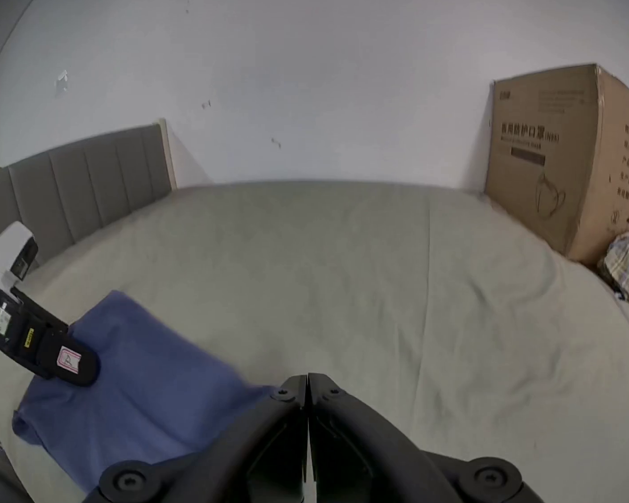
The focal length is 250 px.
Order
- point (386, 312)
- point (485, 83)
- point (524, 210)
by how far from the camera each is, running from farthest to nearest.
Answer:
point (485, 83)
point (524, 210)
point (386, 312)

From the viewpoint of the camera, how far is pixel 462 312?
300 mm

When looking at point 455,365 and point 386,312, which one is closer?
point 455,365

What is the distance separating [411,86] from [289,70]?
1.630 feet

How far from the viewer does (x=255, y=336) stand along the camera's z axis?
28.3 cm

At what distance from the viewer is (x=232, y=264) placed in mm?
434

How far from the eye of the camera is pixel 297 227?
22.65 inches

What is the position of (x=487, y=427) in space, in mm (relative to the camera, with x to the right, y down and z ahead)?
(161, 158, 159)

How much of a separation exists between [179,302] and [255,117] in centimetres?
94.5

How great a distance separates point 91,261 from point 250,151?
81.1 cm

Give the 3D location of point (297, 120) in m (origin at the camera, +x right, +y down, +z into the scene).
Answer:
(-0.072, -0.556, 0.985)

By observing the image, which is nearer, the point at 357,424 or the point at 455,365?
the point at 357,424

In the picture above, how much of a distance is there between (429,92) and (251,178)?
2.842 feet

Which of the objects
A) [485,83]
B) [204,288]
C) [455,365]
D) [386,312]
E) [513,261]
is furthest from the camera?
[485,83]

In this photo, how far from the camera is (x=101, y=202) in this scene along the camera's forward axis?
742 mm

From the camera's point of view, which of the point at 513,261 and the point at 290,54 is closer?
the point at 513,261

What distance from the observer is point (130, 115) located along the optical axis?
41.65 inches

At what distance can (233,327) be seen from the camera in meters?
0.296

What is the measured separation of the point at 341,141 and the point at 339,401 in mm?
1055

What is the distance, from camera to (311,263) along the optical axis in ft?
1.404

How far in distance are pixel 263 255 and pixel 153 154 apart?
0.990 meters

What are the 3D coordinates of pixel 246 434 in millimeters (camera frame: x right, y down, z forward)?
(-20, 52, 59)

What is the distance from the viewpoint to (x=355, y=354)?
0.254m
